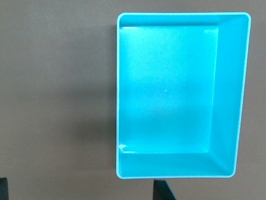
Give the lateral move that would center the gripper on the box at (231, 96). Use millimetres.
right by 281
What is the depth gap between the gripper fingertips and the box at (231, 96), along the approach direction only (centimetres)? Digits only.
33.2
